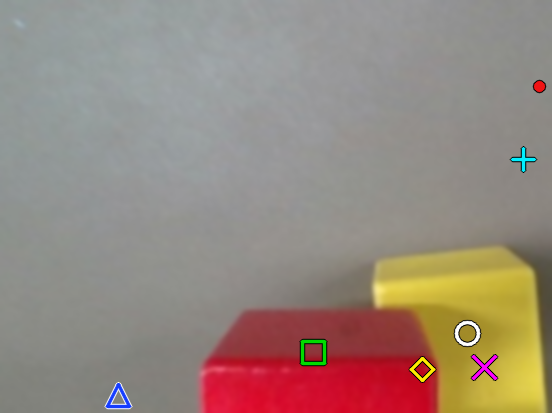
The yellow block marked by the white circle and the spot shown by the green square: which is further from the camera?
yellow block marked by the white circle
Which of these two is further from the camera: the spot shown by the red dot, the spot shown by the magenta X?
spot shown by the red dot
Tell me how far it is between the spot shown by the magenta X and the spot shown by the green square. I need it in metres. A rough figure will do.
0.08
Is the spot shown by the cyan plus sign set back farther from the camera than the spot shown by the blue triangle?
no
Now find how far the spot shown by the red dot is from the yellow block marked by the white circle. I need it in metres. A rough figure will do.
0.09
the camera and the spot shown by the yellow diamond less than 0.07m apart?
no
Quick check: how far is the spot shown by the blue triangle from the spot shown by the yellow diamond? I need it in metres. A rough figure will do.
0.17
